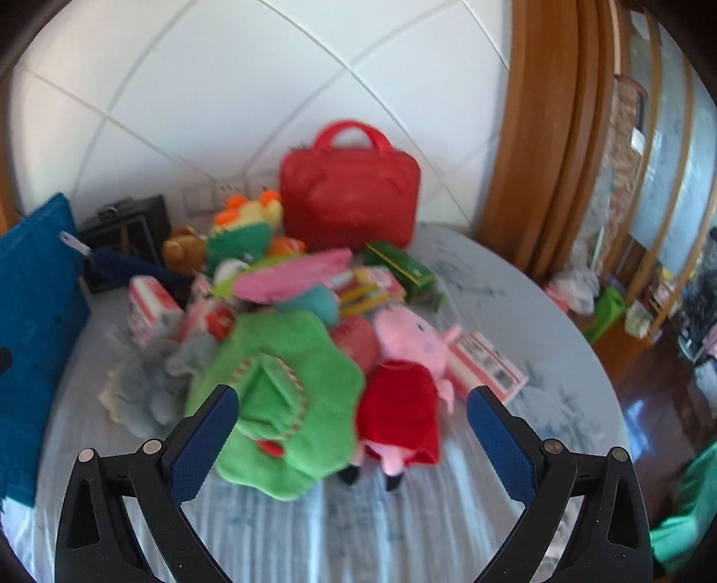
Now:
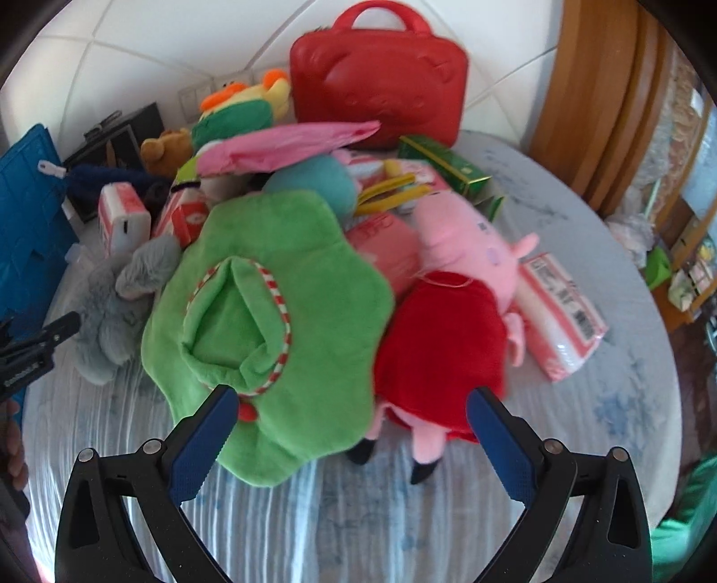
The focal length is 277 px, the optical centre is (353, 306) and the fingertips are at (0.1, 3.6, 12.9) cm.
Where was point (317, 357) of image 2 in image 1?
[322, 415]
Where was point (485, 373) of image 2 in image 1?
[426, 419]
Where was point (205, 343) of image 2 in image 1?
[247, 408]
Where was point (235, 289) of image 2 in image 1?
[265, 375]
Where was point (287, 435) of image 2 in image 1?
[304, 462]
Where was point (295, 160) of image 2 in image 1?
[300, 293]
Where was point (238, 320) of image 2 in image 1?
[268, 394]
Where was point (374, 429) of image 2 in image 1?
[358, 458]
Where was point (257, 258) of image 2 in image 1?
[279, 355]
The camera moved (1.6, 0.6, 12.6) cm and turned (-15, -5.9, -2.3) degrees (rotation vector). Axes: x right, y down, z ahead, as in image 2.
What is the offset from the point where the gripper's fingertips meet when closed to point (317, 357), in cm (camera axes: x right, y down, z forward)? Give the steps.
In image 1: (322, 415)
Lens distortion: small
With the camera's turn undone = (322, 415) rotated by (15, 5.9, 2.3) degrees = (349, 336)
Shift in x = 349 - 317 = 32 px
Pixels from centre = 349 - 353 = -4 px
Depth = (focal length · move right - pixels from centre · move ahead) / shift = (277 · 1.6 - (-4) · 12.6) / 32 = (443.2 - (-50.4)) / 32 = 493.6 / 32 = 15.4 cm
Right of the camera = (x - centre x) · depth / focal length = (317 - 353) · 15.4 / 277 = -2.0 cm
Down from the camera = (y - centre y) · depth / focal length = (357 - 306) · 15.4 / 277 = 2.8 cm
Offset = (right, down, depth) - fingertips = (-2.0, 2.8, 15.4) - (0.1, 3.6, 12.9) = (-2.1, -0.8, 2.5) cm
Between the fingers? no
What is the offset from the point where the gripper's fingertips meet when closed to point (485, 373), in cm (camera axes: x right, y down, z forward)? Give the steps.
In image 1: (426, 419)
Lens distortion: too large to triangulate
Depth ≈ 15.0 cm
Right of the camera ≈ 8.0 cm
Down from the camera ≈ 4.0 cm
Offset = (right, down, depth) - fingertips = (8.0, 4.0, 15.0) - (0.1, 3.6, 12.9) = (7.9, 0.4, 2.1) cm
Between the fingers? no
